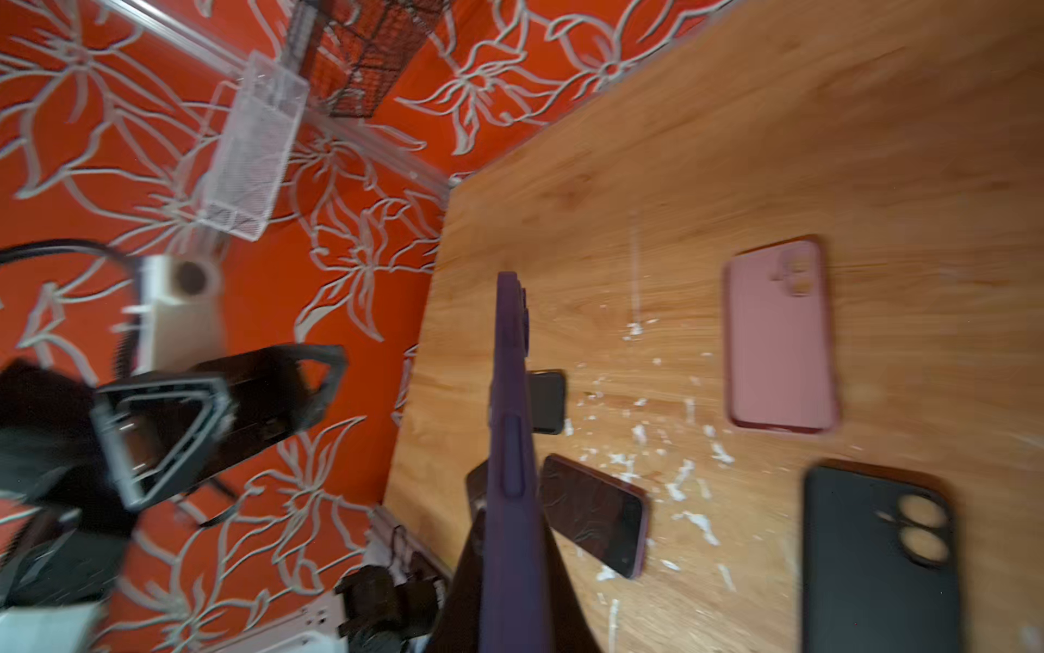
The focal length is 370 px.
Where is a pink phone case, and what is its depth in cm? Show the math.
Location: (781, 395)
Opposite edges: (767, 246), (784, 431)
Apparent size = √((784 - 767)² + (431 - 246)²) = 186 px
Real size ≈ 15.1 cm
Depth = focal length × real size / apparent size = 370 × 15.1 / 186 = 30.0 cm
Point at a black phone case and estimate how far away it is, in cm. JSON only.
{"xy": [878, 599], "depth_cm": 23.0}
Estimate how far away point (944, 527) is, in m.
0.220
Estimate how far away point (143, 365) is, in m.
0.229
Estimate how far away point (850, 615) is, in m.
0.236
